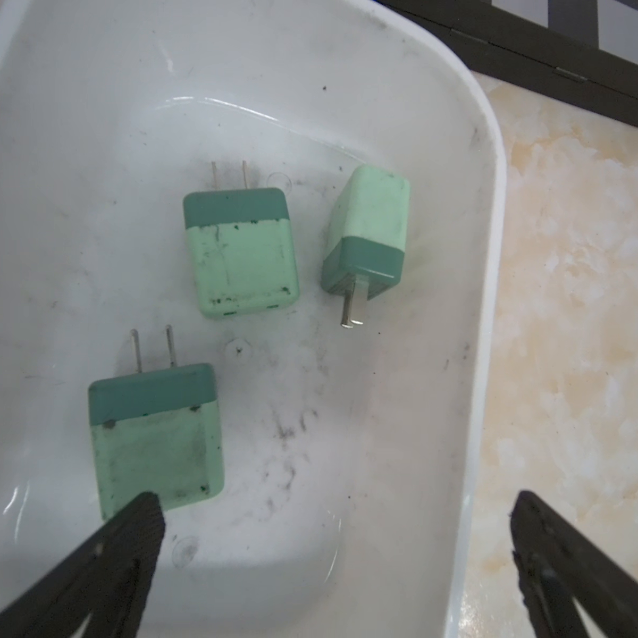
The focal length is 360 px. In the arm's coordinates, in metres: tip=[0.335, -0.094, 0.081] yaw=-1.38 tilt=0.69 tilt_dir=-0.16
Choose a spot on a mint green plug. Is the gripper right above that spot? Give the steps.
Mint green plug: at (366, 244)
Spot straight below the gripper: (299, 460)
Offset right in the picture ≈ 0.019 m
Offset up in the picture ≈ 0.082 m
Picture right, in the arm's axes = (cos(yaw), sin(yaw)) = (cos(-1.38), sin(-1.38)) = (0.190, -0.982)
Picture up, in the arm's axes = (-sin(yaw), cos(yaw)) = (0.982, 0.190)
Move = offset right × picture right + offset up × picture up = 0.019 × (0.190, -0.982) + 0.082 × (0.982, 0.190) = (0.084, -0.003) m
Goal = tip + move = (0.335, -0.094) + (0.084, -0.003) = (0.419, -0.097) m
Length of the move = √(0.084² + (-0.003)²) = 0.084 m
Lined up (within 0.02 m)? 0.084 ≥ 0.02, so no
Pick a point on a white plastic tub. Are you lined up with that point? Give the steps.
White plastic tub: at (36, 255)
Spot straight below the gripper: (299, 460)
Offset right in the picture ≈ -0.097 m
Offset up in the picture ≈ 0.074 m
Picture right, in the arm's axes = (cos(yaw), sin(yaw)) = (cos(-1.38), sin(-1.38)) = (0.190, -0.982)
Picture up, in the arm's axes = (-sin(yaw), cos(yaw)) = (0.982, 0.190)
Move = offset right × picture right + offset up × picture up = -0.097 × (0.190, -0.982) + 0.074 × (0.982, 0.190) = (0.054, 0.109) m
Goal = tip + move = (0.335, -0.094) + (0.054, 0.109) = (0.389, 0.015) m
Length of the move = √(0.054² + 0.109²) = 0.122 m
Lined up (within 0.02 m)? 0.122 ≥ 0.02, so no
